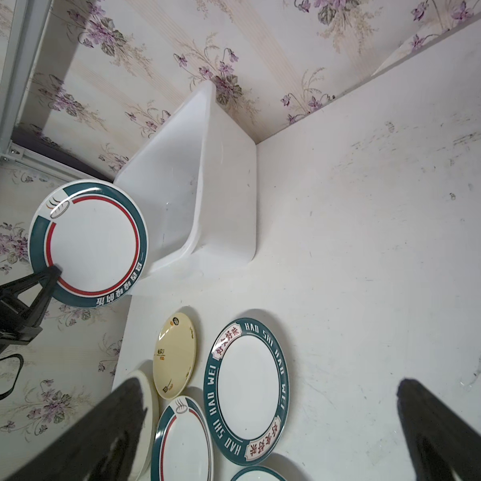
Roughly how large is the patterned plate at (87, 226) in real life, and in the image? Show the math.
Actual span ≈ 18.0 cm
Edge pixels: (51, 193), (126, 291)
Span in pixels = √((126 - 51)² + (291 - 193)²) = 123 px
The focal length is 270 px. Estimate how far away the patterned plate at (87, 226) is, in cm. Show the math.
Distance = focal length × actual span / span in pixels = 270 × 18.0 / 123 = 39.5 cm
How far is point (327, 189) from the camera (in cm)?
41.8
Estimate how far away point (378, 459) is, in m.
0.276
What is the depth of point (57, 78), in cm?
55.6
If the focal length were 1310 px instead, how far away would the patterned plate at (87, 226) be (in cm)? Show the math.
Distance = focal length × actual span / span in pixels = 1310 × 18.0 / 123 = 191.7 cm
